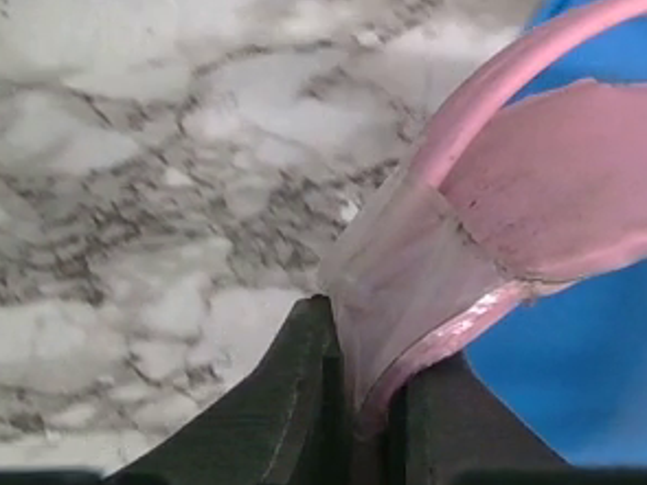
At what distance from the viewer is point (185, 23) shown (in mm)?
202

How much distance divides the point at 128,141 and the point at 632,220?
0.417ft

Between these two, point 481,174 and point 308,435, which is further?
point 481,174

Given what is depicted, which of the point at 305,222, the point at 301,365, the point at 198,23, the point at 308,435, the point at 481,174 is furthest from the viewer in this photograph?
the point at 305,222

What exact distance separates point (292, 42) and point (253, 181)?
0.117 feet

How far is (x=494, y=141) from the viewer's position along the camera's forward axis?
13.5 cm

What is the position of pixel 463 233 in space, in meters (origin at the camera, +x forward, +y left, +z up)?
(0.120, -0.020, 0.001)

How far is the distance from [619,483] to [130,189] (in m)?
0.185

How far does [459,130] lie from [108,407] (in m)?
0.125

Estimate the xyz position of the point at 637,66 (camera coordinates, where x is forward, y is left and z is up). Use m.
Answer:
(0.261, -0.099, 0.056)

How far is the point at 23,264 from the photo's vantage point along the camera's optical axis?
0.663 ft

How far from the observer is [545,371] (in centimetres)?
27.0

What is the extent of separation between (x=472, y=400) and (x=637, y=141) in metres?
0.054

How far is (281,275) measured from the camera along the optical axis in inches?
9.02

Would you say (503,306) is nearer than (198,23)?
Yes

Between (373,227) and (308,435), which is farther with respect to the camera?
(373,227)

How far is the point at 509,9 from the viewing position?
0.775ft

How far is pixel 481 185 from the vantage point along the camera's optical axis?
127 millimetres

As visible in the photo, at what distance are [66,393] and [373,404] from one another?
0.128 m

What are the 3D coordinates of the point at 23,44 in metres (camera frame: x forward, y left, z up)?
(0.190, 0.064, 0.042)

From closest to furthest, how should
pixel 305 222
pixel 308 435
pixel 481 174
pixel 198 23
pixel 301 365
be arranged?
1. pixel 308 435
2. pixel 301 365
3. pixel 481 174
4. pixel 198 23
5. pixel 305 222

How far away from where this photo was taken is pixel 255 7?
208 millimetres

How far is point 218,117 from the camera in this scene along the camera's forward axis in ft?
0.693
